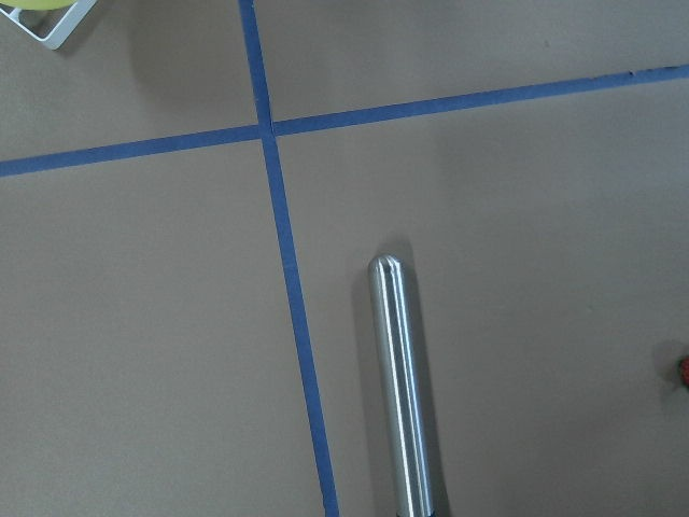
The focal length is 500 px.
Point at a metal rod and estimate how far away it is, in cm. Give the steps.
Location: (385, 275)
Edge pixels: (383, 388), (416, 384)
Size in pixels = sqrt((416 - 383)**2 + (388 - 384)**2) = 33 px
Physical size ~ 2.2 cm
Depth = focal length * physical size / size in pixels = 500 * 2.2 / 33 = 33.3 cm
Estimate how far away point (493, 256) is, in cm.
35.4
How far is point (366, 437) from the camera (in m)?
0.347
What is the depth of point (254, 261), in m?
0.339
